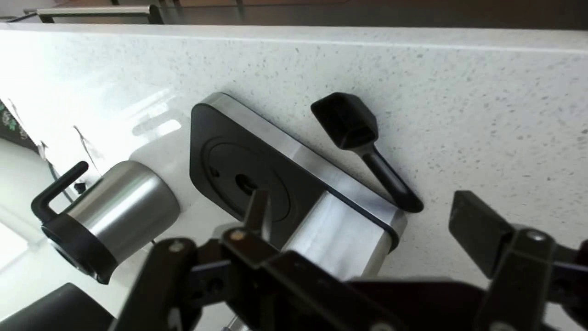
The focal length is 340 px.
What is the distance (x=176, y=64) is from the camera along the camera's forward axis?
39.6cm

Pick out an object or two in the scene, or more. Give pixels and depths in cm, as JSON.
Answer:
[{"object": "black spoon", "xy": [379, 164], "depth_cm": 31.3}, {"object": "coffee machine", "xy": [294, 146], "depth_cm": 35.0}]

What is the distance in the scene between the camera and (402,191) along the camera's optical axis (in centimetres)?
32.2

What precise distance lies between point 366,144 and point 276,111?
10.9 cm

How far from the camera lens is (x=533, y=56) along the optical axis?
20.9 centimetres

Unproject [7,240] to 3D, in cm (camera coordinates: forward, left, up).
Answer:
(114.0, 97.6, -24.8)

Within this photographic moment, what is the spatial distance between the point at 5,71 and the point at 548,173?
0.934 m

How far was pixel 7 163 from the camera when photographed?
145.7 cm

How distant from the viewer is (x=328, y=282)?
3.37 inches

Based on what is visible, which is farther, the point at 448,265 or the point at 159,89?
the point at 159,89

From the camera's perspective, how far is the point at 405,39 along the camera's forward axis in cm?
25.1

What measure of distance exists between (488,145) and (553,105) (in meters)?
0.049

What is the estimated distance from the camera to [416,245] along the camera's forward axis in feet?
1.228

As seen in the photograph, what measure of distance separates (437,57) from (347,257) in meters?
0.177

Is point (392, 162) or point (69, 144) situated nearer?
point (392, 162)

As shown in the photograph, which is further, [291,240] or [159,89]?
[159,89]

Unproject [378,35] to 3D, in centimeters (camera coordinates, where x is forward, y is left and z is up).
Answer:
(26.6, -6.5, 10.4)

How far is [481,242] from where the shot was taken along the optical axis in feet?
0.441
